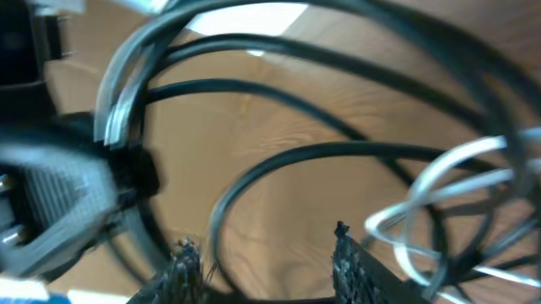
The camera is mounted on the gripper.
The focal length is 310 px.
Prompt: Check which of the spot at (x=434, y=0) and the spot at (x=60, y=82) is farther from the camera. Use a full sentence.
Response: For the spot at (x=434, y=0) versus the spot at (x=60, y=82), the deeper object is the spot at (x=60, y=82).

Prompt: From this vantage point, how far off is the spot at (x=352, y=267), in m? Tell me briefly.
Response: The spot at (x=352, y=267) sits 0.078 m from the camera.

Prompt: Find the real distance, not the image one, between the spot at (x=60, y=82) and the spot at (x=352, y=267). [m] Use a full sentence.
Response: A straight line from the spot at (x=60, y=82) to the spot at (x=352, y=267) would be 0.972 m long.

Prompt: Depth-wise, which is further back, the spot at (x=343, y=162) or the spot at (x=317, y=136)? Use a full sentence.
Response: Depth comparison of the spot at (x=343, y=162) and the spot at (x=317, y=136): the farther is the spot at (x=317, y=136).

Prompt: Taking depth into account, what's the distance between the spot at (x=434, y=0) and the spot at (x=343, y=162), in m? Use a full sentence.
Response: distance from the spot at (x=434, y=0) to the spot at (x=343, y=162) is roughly 0.206 m

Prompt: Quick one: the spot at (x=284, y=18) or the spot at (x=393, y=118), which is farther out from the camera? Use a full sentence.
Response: Ranking the spot at (x=393, y=118) and the spot at (x=284, y=18) by depth, the farther comes out as the spot at (x=284, y=18).

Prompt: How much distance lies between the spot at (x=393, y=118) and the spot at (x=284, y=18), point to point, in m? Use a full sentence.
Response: The actual distance between the spot at (x=393, y=118) and the spot at (x=284, y=18) is close to 0.558 m.

